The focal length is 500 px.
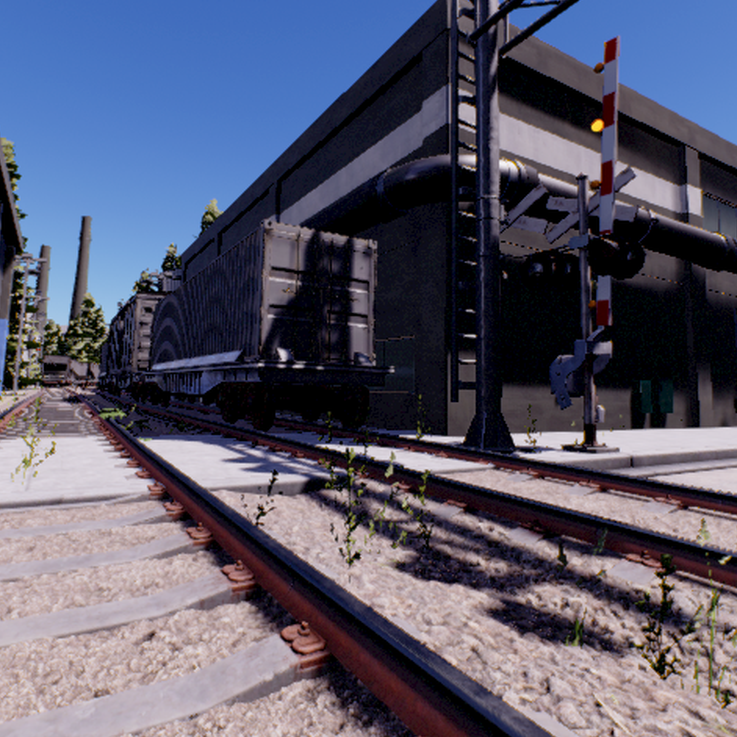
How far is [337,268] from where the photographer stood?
9998mm

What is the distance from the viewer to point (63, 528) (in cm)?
365

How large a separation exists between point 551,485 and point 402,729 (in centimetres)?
489

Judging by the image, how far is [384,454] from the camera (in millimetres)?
8038

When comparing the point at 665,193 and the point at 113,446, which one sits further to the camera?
the point at 665,193

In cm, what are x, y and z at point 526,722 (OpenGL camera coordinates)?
(41, -91, -141)

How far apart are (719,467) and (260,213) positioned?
2017 cm

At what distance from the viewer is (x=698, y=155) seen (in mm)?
18749

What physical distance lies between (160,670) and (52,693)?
0.36 meters

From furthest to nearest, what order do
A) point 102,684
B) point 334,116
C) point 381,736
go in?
point 334,116, point 102,684, point 381,736

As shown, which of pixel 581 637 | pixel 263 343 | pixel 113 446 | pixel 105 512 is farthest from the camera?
pixel 263 343

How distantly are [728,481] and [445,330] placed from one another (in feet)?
18.9

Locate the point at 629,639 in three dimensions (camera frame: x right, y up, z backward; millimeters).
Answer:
(1299, -1341, -2702)

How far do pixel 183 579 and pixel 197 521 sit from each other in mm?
885

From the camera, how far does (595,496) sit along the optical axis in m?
5.67

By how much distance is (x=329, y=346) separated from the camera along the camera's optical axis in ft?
32.1

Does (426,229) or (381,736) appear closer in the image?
(381,736)

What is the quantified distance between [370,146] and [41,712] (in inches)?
622

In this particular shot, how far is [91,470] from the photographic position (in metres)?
5.72

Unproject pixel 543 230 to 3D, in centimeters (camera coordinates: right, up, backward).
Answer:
(313, 251, -903)

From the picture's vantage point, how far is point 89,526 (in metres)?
3.72

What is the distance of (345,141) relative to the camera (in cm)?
1655

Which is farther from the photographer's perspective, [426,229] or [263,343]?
[426,229]
